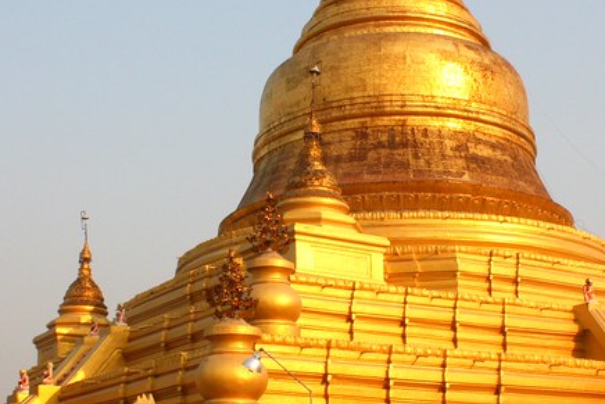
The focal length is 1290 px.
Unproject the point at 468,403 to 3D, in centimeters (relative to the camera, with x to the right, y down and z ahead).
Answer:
(291, 353, 2241)

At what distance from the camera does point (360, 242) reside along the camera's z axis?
83.0ft

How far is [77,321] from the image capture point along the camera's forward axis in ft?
119

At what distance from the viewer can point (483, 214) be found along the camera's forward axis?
91.5 ft

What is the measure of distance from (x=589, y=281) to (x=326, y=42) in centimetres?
948

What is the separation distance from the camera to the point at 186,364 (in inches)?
870

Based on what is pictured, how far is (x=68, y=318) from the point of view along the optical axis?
36372 millimetres

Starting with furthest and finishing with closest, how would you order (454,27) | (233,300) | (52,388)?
(454,27), (52,388), (233,300)

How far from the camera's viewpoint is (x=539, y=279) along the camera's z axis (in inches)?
1054

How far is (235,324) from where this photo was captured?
19812 millimetres

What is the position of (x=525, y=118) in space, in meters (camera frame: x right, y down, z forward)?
(5.63, -2.10, 32.30)

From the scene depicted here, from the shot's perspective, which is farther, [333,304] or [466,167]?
[466,167]

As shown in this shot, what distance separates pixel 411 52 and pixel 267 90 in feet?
13.6

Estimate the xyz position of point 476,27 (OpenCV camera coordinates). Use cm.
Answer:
(461, -463, 3395)

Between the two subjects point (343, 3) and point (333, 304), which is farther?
point (343, 3)

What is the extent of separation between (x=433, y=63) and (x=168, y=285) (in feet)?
27.4

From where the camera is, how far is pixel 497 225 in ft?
90.3

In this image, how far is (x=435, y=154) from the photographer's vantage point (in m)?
29.5

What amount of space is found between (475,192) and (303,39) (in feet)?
24.9

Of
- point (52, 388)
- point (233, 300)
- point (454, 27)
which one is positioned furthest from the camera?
point (454, 27)

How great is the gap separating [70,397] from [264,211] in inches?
220

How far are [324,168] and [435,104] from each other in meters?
4.83

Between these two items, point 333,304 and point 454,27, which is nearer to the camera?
point 333,304
